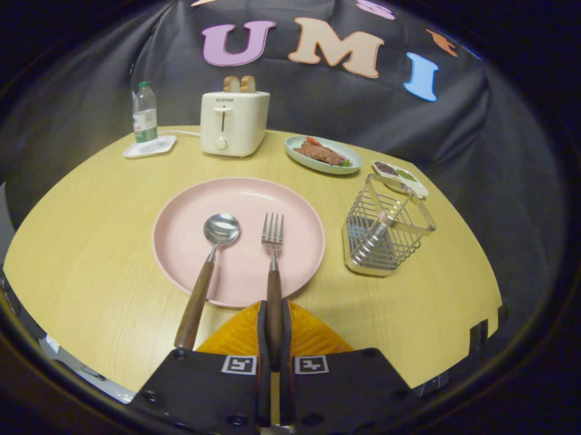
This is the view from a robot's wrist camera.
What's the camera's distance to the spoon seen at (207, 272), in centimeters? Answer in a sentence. The camera is separated from the spoon seen at (207, 272) by 16.4 centimeters.
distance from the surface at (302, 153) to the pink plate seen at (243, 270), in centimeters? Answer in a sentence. Between the surface at (302, 153) and the pink plate seen at (243, 270), the distance is 34.2 centimeters.
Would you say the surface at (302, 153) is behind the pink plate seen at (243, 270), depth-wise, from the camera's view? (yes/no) yes
